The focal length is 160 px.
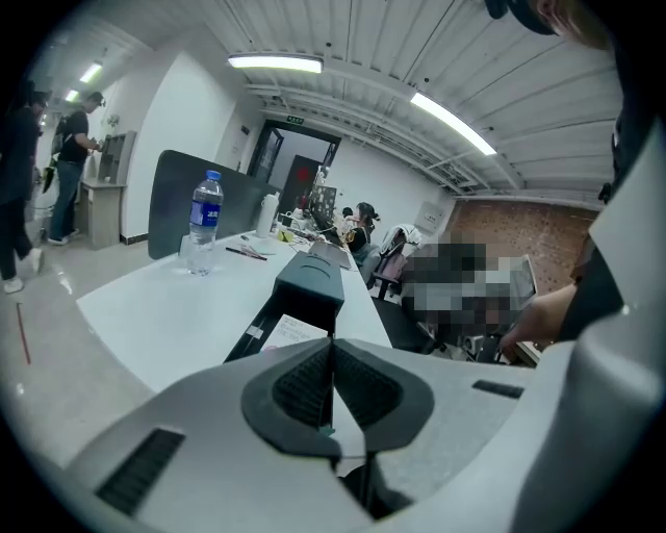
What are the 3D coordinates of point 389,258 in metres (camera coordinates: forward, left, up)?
(1.626, -0.622, 0.069)

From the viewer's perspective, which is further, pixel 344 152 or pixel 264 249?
pixel 344 152

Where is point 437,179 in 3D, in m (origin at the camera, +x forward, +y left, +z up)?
(2.945, -2.430, 1.969)

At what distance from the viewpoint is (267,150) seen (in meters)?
3.193

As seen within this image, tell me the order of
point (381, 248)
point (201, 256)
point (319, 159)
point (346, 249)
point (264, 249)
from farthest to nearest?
1. point (319, 159)
2. point (381, 248)
3. point (346, 249)
4. point (264, 249)
5. point (201, 256)

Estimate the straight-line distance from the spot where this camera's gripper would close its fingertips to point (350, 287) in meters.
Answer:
0.458

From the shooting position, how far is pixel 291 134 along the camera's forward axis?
10.194ft

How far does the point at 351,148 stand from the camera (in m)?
3.027

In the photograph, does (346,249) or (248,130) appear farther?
(248,130)

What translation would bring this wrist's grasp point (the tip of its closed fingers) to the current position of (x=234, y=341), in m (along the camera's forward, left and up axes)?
(0.095, 0.158, -0.065)

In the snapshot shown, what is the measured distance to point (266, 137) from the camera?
2930mm

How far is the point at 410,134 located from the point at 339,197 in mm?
1895

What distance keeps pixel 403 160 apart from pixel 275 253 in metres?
3.921

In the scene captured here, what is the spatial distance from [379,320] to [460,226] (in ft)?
13.519

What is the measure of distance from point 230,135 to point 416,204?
13.844ft

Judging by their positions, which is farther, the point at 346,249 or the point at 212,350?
the point at 346,249

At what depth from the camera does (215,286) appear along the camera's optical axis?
0.963 ft

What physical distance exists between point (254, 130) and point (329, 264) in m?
4.019

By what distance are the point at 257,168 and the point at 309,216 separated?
2990 millimetres

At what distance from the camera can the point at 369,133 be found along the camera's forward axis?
2.618m

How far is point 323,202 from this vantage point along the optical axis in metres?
1.228

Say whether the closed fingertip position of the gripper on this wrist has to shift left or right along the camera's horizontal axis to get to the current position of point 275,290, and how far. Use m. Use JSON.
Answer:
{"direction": "left", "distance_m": 0.114}

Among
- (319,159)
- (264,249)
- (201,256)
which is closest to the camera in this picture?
(201,256)

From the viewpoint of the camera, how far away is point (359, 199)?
133.38 inches

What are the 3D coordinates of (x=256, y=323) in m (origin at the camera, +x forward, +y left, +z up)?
(0.216, 0.114, -0.088)

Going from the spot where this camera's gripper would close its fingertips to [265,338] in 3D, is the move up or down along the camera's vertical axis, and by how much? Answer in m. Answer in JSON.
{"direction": "down", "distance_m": 0.060}

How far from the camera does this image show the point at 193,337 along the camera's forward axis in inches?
6.82
